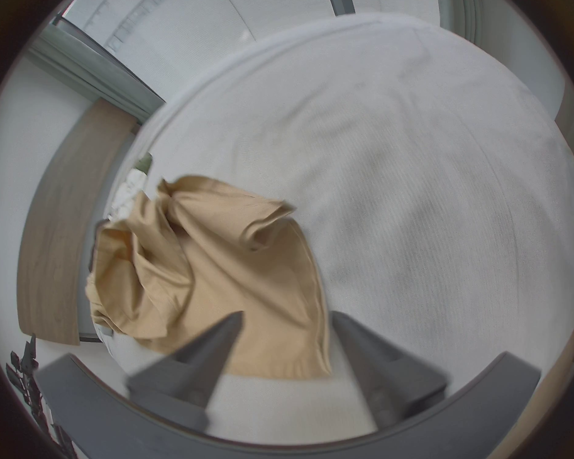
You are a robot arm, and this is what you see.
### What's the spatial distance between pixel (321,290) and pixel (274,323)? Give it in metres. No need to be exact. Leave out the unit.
0.05

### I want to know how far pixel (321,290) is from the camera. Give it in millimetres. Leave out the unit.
108

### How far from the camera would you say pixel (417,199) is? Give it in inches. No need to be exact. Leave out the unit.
4

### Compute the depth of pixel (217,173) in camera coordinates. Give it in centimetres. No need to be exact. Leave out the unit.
21

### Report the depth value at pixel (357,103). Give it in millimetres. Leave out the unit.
147

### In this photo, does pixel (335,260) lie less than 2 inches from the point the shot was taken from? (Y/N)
N

